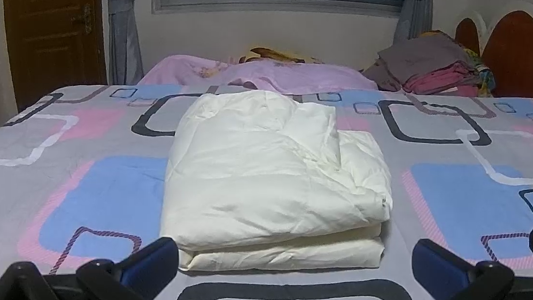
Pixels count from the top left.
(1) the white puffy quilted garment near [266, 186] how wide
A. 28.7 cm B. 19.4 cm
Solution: A. 28.7 cm
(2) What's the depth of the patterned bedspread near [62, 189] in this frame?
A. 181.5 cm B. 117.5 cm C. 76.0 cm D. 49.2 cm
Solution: D. 49.2 cm
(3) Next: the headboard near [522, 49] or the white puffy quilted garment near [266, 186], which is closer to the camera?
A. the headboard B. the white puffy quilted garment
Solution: B. the white puffy quilted garment
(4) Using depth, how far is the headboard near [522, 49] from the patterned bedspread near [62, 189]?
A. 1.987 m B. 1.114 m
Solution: A. 1.987 m
